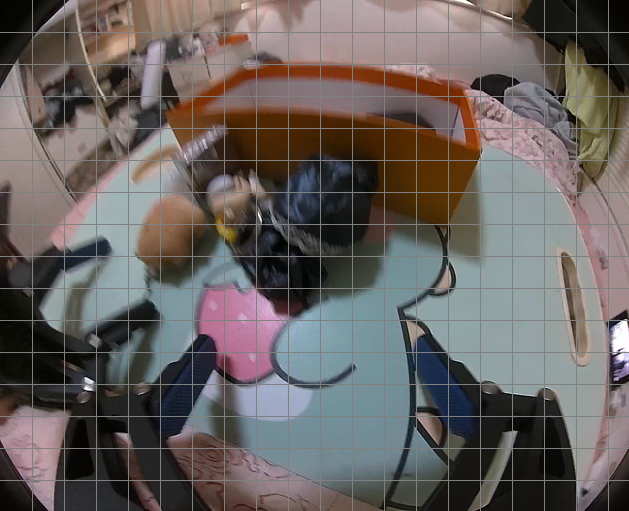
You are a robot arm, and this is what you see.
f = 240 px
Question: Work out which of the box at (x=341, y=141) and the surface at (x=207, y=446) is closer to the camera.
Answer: the surface at (x=207, y=446)

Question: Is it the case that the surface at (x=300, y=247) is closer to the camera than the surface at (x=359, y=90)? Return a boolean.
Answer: true

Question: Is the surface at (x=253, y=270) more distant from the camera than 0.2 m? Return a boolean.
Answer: false

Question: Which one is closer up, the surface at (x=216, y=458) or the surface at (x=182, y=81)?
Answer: the surface at (x=216, y=458)

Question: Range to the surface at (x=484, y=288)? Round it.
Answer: 0.13 m

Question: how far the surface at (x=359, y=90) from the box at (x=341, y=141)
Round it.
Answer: 0.12 m

